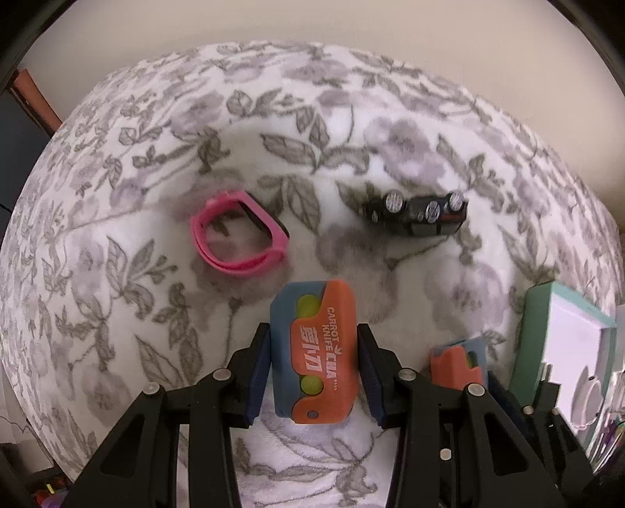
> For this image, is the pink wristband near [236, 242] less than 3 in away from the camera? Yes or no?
No.
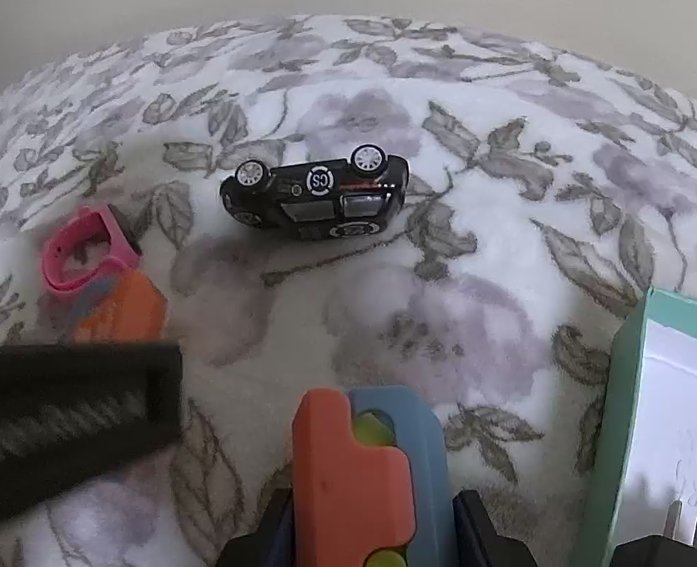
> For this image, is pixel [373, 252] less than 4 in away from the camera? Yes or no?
No.
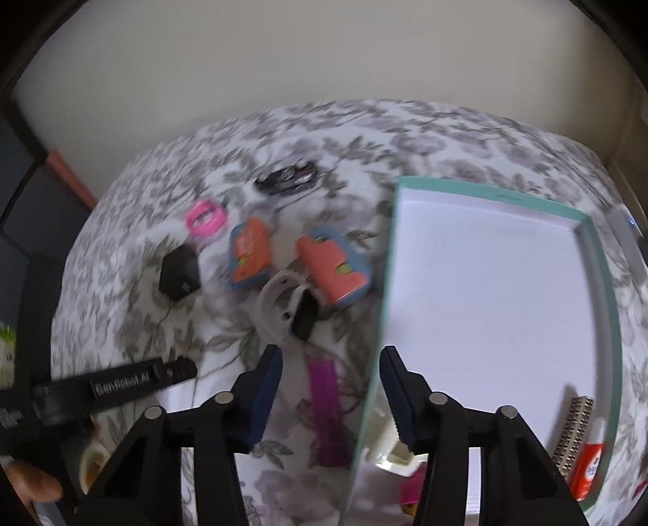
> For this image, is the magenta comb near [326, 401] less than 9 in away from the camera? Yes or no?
Yes.
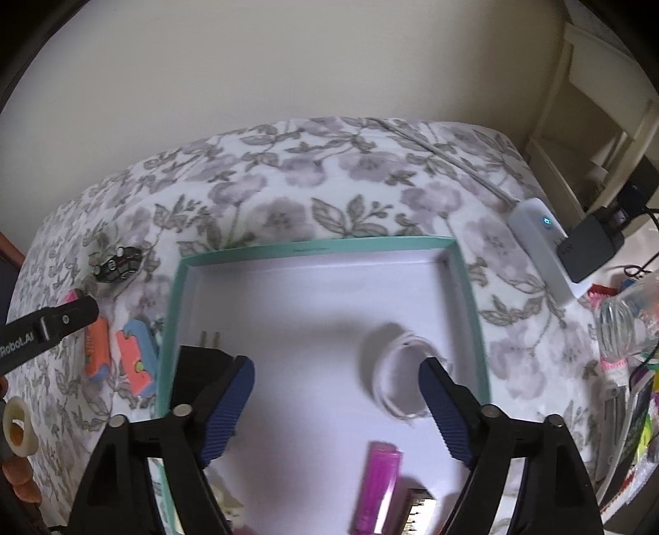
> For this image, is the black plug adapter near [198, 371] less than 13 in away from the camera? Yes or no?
Yes.
